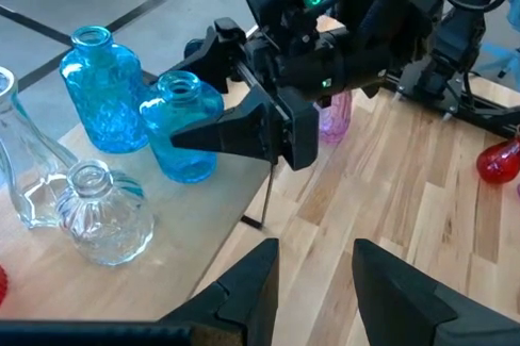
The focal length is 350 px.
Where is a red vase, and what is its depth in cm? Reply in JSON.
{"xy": [499, 160], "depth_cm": 58.1}
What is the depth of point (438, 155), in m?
0.63
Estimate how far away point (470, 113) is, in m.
0.69
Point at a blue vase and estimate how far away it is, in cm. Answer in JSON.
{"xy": [101, 65], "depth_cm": 27.9}
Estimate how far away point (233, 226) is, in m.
0.32
